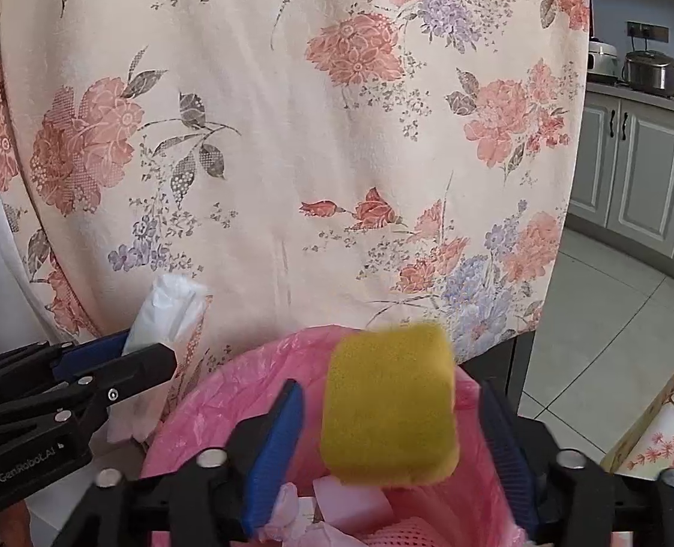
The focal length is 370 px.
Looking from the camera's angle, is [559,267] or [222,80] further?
[559,267]

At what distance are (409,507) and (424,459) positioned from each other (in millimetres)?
293

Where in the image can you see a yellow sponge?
(392, 405)

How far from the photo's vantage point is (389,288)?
401 mm

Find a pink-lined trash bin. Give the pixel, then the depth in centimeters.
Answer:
(191, 423), 24.2 centimeters

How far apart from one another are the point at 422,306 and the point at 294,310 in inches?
6.10

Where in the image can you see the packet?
(170, 309)

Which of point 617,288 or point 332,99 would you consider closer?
point 332,99

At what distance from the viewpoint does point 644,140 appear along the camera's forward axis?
106.4 centimetres

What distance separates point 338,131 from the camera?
31.0 centimetres

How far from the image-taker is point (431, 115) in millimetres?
336

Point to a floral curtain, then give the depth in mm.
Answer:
(299,111), 291 mm

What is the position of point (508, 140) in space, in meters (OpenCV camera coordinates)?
(0.204, -0.168, 0.400)

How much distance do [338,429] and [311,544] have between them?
0.23 metres

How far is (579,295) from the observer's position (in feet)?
4.01

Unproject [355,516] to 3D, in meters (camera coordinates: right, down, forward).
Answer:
(0.010, 0.228, 0.296)

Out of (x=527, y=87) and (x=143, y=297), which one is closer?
(x=143, y=297)

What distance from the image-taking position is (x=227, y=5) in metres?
0.23

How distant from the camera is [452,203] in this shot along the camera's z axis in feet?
1.31

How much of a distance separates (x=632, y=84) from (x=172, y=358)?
6.151ft

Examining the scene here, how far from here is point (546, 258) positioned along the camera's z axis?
529 millimetres
